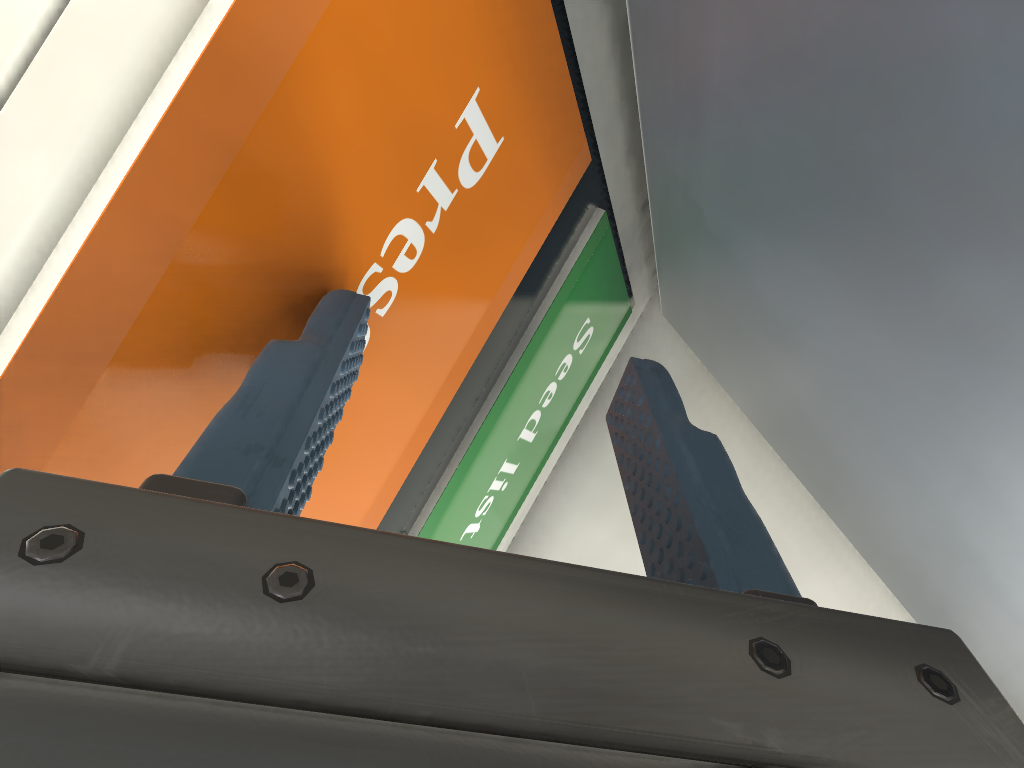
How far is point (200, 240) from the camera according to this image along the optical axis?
107 mm

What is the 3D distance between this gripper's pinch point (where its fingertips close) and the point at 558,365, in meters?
0.177

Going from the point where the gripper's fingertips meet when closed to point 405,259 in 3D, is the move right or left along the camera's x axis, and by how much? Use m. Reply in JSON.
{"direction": "left", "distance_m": 0.025}

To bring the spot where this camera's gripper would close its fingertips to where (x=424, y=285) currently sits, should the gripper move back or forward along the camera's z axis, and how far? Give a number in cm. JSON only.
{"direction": "forward", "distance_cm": 2.3}

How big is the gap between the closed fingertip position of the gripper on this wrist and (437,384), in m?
0.065

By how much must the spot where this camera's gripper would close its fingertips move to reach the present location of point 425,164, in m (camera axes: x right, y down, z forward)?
(-0.017, -0.049, -0.003)

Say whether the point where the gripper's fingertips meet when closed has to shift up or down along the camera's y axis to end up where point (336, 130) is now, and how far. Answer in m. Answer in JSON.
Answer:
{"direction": "up", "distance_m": 0.045}

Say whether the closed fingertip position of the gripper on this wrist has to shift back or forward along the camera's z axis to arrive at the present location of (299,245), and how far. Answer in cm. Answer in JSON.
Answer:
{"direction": "back", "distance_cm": 2.6}

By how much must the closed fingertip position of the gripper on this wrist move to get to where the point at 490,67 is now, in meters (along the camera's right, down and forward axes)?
(-0.001, -0.075, 0.001)

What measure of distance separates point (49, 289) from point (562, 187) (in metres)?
0.171

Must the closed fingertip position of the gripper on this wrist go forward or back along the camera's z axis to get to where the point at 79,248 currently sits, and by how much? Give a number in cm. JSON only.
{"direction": "back", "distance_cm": 6.2}

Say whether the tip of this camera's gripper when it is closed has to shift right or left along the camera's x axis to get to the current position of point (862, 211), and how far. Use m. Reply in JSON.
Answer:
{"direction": "right", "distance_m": 0.087}

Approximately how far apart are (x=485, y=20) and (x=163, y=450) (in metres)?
0.122

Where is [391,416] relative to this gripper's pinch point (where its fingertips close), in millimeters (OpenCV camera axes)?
(-35, 17, 43)

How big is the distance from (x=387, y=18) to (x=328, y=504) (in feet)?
0.442

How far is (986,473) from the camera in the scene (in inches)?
6.71

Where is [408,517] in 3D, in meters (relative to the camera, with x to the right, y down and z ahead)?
(-0.045, 0.058, 0.261)

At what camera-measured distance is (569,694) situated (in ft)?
0.178

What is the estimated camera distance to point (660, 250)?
1.096ft

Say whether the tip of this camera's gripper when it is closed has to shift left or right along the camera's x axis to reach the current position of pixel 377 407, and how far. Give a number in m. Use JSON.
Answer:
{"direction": "left", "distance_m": 0.038}
